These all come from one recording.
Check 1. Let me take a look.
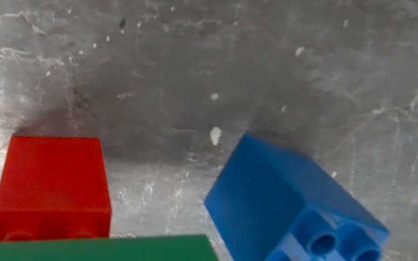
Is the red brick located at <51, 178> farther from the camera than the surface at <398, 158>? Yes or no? No
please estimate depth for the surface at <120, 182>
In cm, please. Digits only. 13.8
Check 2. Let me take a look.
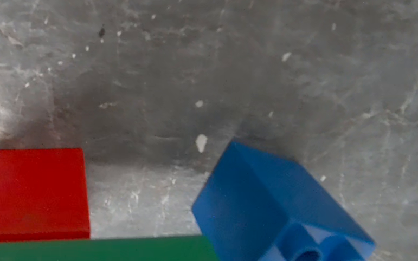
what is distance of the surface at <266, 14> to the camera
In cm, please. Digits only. 12.3
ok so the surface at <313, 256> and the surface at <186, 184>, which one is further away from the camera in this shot surface at <186, 184>
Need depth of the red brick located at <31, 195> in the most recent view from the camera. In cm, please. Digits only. 9.8
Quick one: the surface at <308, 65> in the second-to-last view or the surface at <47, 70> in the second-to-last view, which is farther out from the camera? surface at <308, 65> in the second-to-last view
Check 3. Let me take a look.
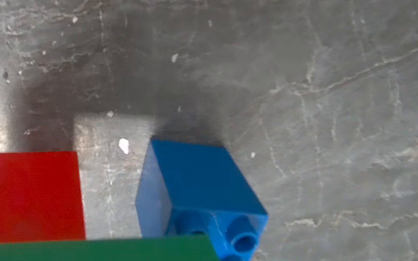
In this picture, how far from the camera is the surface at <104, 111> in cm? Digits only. 13.5
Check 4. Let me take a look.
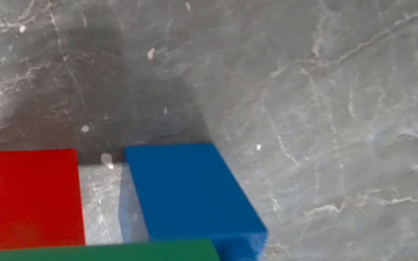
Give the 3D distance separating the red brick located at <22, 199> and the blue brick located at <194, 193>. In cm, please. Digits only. 5.0
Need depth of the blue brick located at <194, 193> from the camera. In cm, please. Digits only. 11.2
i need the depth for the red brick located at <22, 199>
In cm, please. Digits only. 9.3
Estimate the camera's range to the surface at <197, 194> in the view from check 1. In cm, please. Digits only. 15.2
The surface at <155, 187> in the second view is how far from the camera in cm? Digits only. 14.1
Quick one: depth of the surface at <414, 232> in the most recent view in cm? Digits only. 19.9
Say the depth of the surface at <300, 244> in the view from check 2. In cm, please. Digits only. 11.3
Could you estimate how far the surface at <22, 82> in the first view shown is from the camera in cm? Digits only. 10.8
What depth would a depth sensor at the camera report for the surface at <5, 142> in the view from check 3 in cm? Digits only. 12.7
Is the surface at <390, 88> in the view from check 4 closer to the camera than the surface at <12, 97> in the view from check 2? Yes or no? No
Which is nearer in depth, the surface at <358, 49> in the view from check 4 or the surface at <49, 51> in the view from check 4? surface at <49, 51> in the view from check 4
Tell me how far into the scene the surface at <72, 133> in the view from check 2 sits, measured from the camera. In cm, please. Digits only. 11.8
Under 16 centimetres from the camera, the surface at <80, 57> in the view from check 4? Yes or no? Yes
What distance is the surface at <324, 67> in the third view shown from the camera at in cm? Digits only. 15.6
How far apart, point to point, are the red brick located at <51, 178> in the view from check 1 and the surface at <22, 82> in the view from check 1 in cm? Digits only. 3.2
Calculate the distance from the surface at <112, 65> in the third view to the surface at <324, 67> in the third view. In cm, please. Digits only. 8.0
